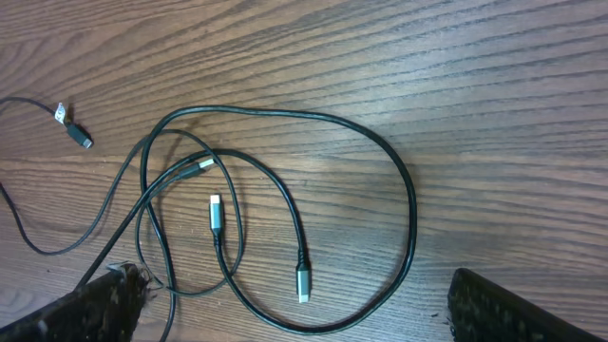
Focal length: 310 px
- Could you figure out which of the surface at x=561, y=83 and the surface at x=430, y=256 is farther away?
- In terms of distance to the camera, between the surface at x=561, y=83 and the surface at x=430, y=256 the larger belongs to the surface at x=430, y=256.
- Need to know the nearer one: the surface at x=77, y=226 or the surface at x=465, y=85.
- The nearer to the camera, of the surface at x=77, y=226 and the surface at x=465, y=85, is the surface at x=465, y=85.
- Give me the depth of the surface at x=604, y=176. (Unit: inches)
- The surface at x=604, y=176 is at a depth of 6.9 in.
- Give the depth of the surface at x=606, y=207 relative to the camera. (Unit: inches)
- The surface at x=606, y=207 lies at roughly 7.0 in from the camera.
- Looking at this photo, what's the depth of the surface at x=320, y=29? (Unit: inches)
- The surface at x=320, y=29 appears at a camera distance of 8.6 in.
